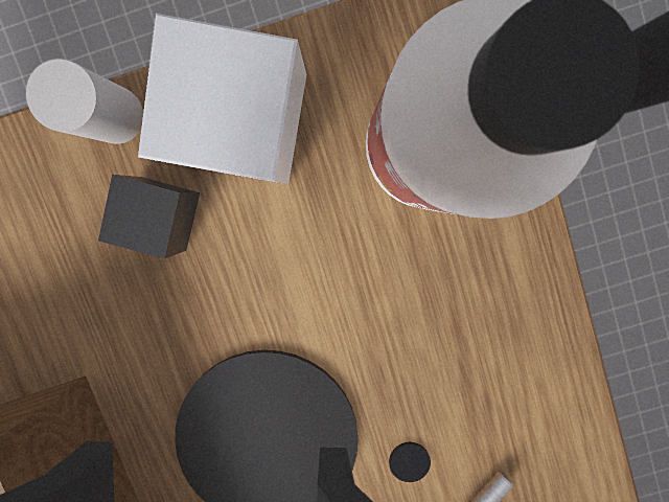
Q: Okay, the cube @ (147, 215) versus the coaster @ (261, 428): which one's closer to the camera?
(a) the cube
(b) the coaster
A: a
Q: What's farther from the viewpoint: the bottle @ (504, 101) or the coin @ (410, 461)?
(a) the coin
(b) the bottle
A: a
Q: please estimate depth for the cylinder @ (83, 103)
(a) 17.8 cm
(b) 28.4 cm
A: a
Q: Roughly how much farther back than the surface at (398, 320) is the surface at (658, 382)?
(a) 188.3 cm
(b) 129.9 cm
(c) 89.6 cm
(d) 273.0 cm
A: c
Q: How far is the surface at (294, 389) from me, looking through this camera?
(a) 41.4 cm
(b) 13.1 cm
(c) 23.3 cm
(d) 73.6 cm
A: c
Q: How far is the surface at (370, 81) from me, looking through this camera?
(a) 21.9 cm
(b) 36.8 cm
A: a
